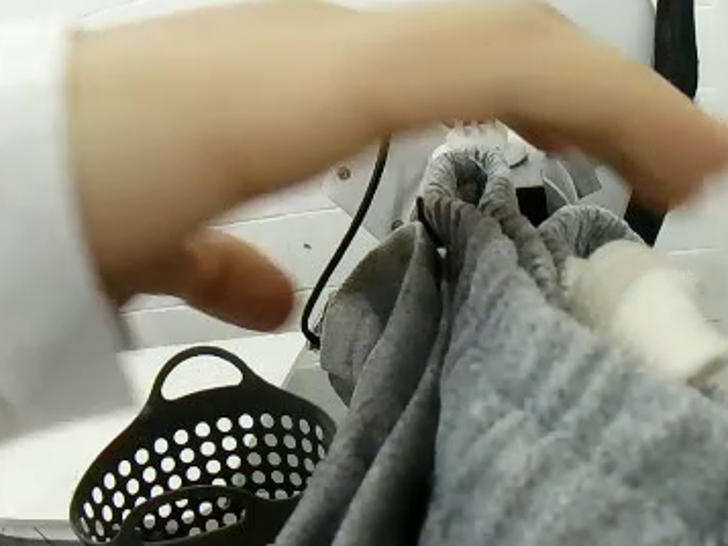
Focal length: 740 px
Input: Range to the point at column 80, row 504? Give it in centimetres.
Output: 57.3
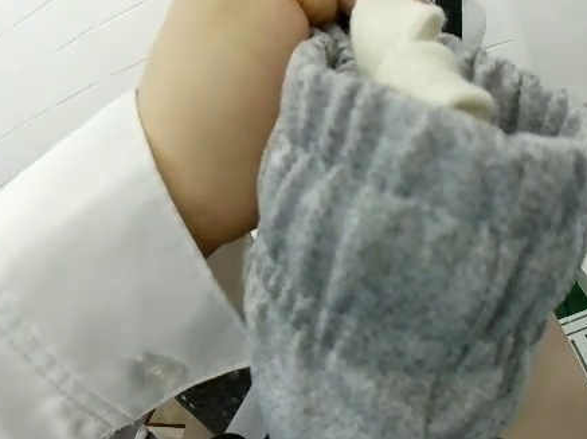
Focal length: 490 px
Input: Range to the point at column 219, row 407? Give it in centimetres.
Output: 59.1
